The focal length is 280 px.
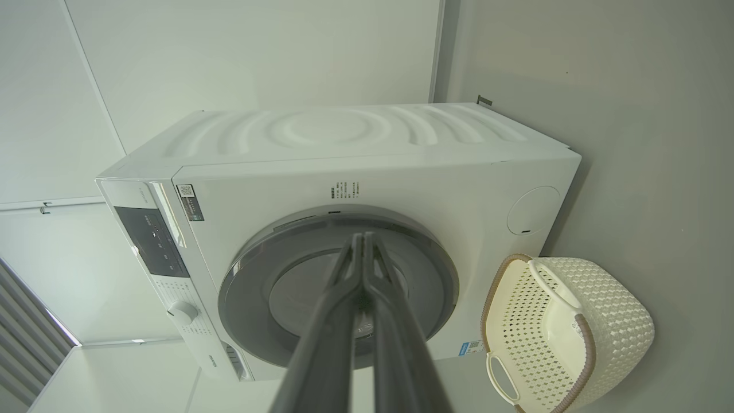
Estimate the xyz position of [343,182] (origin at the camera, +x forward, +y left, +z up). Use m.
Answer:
(0.438, 0.032, 0.036)

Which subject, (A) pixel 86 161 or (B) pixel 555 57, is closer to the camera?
(B) pixel 555 57

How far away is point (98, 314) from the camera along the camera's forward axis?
1284mm

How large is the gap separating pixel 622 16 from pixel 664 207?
1.000 feet

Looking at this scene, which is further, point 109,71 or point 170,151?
point 109,71

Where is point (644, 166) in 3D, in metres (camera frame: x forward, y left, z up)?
(0.407, -0.422, 0.059)

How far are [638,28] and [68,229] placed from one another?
1.743m

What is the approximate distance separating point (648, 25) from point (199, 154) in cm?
71.4

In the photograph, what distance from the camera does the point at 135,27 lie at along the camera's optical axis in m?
0.804

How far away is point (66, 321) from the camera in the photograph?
1.280 m

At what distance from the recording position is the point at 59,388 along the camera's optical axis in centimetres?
117.2

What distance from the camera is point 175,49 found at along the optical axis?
84.7 centimetres

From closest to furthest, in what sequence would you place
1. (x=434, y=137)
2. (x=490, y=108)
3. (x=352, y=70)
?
(x=434, y=137), (x=490, y=108), (x=352, y=70)

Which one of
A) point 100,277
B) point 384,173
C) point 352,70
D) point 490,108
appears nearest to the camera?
point 384,173

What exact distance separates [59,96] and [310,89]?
0.793m

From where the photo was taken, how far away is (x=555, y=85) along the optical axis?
568 mm

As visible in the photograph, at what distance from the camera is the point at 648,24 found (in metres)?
0.383

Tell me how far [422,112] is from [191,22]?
73.9cm

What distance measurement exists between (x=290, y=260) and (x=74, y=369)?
160.0 centimetres

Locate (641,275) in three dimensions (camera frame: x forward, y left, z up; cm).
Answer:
(42.1, -43.1, -10.8)

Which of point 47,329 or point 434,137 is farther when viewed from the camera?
point 47,329

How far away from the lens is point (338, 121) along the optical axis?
2.043 ft

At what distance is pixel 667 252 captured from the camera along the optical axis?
38.3cm
